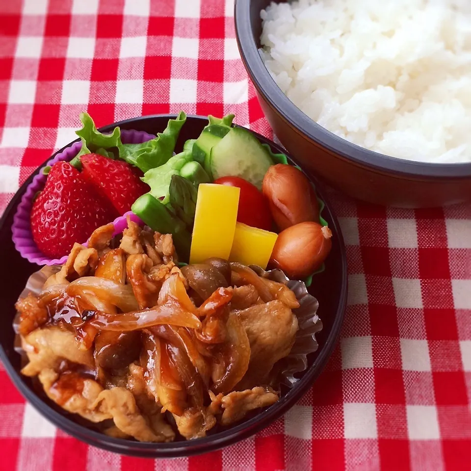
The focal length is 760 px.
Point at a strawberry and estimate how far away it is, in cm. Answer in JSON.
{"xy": [67, 211], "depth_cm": 27.8}
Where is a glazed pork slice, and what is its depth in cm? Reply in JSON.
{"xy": [267, 338], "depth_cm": 24.8}
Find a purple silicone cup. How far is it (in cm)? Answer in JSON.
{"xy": [39, 185], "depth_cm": 29.4}
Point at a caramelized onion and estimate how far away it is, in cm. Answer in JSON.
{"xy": [146, 319], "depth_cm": 23.7}
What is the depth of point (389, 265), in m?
0.303
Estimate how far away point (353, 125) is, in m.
0.286
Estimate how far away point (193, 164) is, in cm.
28.1
